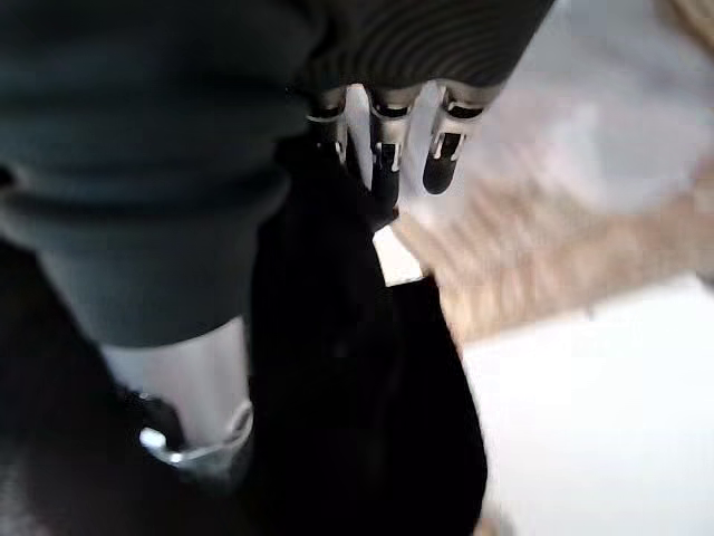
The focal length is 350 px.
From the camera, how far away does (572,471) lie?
0.690 m

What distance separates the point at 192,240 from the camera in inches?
2.69

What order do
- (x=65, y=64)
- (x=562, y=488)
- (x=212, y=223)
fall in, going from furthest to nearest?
(x=562, y=488)
(x=212, y=223)
(x=65, y=64)

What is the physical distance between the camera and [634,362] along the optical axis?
54.8cm

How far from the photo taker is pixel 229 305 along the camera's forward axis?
0.284 ft

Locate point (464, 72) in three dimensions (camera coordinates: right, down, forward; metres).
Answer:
(0.030, -0.051, 0.084)

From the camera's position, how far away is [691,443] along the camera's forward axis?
1.747 feet

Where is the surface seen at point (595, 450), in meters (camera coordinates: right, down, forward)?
(0.465, 0.302, 0.644)

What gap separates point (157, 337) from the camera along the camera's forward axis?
0.082 m

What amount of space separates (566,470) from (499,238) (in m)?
0.487

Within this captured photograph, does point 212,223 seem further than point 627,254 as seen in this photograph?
No

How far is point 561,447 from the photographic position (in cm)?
68.7

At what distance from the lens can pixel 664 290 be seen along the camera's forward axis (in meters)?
0.490

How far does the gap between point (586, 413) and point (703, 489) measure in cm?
18.9

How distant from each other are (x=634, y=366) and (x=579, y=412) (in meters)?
0.137

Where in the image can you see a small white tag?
[396,256]

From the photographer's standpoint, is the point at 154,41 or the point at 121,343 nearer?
the point at 154,41

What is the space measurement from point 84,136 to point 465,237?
67.1 centimetres
